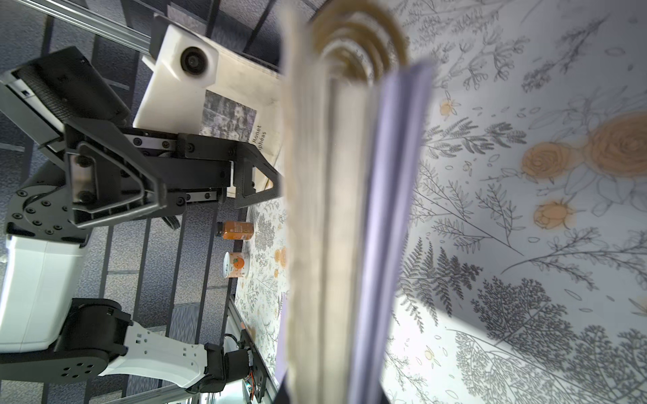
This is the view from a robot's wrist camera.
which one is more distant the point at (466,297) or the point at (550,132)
The point at (466,297)
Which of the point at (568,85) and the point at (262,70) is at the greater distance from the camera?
The point at (262,70)
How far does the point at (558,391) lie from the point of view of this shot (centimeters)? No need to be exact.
15 centimetres
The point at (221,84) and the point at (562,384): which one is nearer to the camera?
The point at (562,384)
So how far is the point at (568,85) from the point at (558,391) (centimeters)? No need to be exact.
20 centimetres
